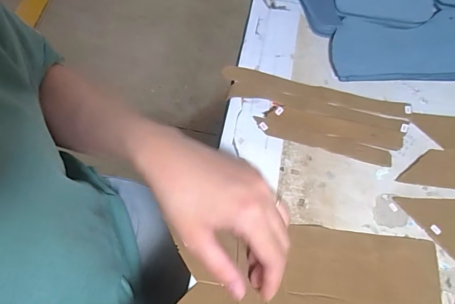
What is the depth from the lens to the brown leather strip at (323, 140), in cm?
34.7
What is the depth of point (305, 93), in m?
0.369
